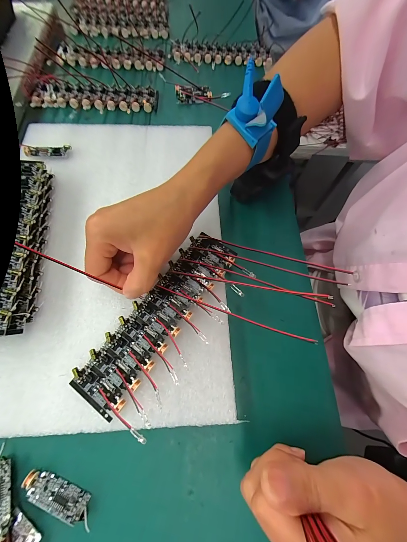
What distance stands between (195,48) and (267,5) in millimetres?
641

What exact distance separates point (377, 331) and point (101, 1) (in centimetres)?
65.6

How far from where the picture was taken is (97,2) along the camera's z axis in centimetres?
40.9

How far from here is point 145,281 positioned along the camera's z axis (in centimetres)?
16.2

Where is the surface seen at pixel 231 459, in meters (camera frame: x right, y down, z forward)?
(0.020, 0.134, 0.164)

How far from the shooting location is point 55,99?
0.304 meters

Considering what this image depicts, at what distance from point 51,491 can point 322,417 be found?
0.198 m

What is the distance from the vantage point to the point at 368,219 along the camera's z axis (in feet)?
0.643

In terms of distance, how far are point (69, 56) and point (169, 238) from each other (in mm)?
388

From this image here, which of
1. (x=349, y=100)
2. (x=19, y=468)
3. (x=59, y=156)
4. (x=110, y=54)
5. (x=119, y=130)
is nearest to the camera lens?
(x=19, y=468)

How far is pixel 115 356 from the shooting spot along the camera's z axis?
178 mm

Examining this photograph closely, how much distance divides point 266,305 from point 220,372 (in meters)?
0.075

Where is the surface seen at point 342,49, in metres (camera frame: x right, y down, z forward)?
(0.106, -0.168, 0.175)

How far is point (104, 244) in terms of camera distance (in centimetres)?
15.2

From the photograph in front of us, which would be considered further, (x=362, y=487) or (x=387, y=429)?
(x=387, y=429)

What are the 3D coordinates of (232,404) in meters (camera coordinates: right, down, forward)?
(0.022, 0.099, 0.172)

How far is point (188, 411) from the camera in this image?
0.169 meters

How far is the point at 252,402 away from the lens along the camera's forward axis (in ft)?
0.597

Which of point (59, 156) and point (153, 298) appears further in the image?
point (59, 156)

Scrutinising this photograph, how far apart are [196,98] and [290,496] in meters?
0.405

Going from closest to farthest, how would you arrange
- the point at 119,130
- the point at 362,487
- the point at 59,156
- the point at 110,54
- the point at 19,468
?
the point at 362,487, the point at 19,468, the point at 59,156, the point at 119,130, the point at 110,54

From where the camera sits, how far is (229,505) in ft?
0.505

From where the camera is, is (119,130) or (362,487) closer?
(362,487)
